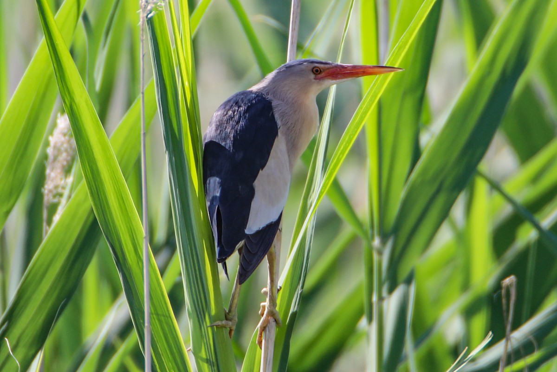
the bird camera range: 0.615 m.
